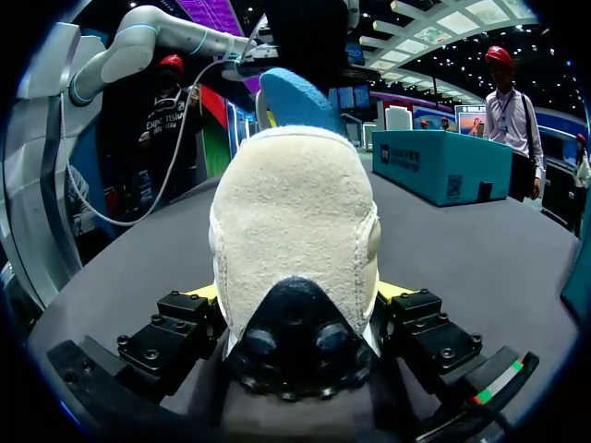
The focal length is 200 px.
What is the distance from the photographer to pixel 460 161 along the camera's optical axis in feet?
0.867

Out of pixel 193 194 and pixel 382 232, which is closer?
pixel 382 232

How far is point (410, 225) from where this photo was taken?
24.8cm

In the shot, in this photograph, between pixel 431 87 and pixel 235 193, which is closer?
pixel 235 193

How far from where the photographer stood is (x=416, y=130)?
33.3 centimetres

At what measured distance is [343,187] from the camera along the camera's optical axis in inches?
2.79

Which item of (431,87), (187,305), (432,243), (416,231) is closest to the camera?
(187,305)

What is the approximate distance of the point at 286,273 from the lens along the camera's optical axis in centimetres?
6.6

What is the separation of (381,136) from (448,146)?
0.282 meters

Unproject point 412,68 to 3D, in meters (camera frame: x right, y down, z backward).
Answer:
(3.874, -4.953, -4.519)

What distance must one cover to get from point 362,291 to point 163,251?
0.262 m

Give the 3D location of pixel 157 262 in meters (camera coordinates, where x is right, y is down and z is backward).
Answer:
(-0.181, 0.064, -0.195)

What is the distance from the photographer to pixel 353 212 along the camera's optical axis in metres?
0.071

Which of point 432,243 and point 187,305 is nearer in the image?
point 187,305

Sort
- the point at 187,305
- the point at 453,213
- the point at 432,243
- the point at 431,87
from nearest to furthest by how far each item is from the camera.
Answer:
the point at 187,305 < the point at 432,243 < the point at 453,213 < the point at 431,87

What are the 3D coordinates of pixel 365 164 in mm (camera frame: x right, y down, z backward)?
(279, -204, -785)

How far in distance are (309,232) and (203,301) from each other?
58 millimetres

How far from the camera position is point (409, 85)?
5.017 m

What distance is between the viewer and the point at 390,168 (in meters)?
0.493

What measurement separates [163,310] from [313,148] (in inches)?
3.71

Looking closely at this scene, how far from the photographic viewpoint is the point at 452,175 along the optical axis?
0.275m

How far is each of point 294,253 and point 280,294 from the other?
0.050ft

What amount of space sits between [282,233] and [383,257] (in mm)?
158
